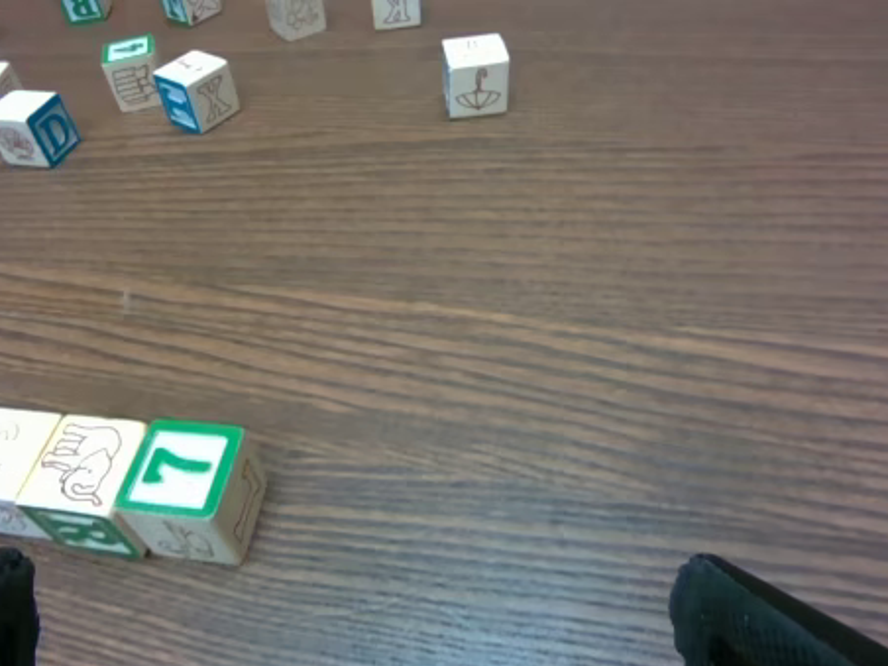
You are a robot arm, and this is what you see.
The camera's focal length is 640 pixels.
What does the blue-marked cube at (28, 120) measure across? 4.1 centimeters.
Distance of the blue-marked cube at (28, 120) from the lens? 32.8 centimeters.
